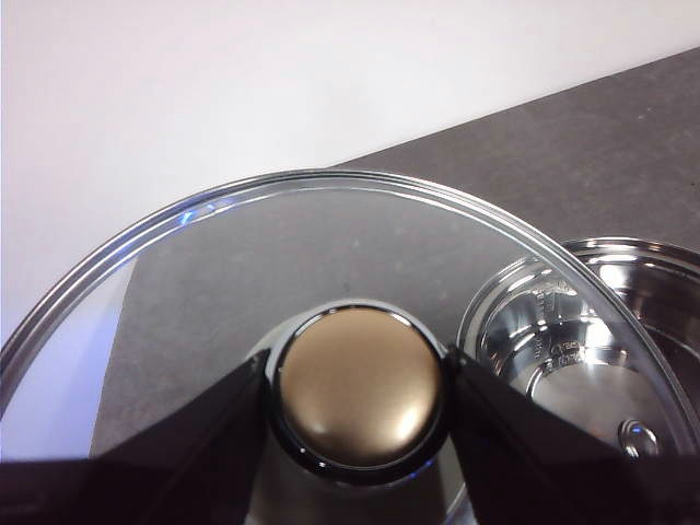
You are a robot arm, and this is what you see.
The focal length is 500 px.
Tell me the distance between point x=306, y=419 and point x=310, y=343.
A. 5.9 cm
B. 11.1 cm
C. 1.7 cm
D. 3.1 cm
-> C.
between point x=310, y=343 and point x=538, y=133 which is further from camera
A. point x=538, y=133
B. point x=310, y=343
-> A.
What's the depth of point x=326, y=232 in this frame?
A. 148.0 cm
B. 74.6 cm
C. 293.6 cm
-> B.
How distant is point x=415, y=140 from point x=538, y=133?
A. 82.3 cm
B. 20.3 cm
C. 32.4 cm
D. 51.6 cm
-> B.
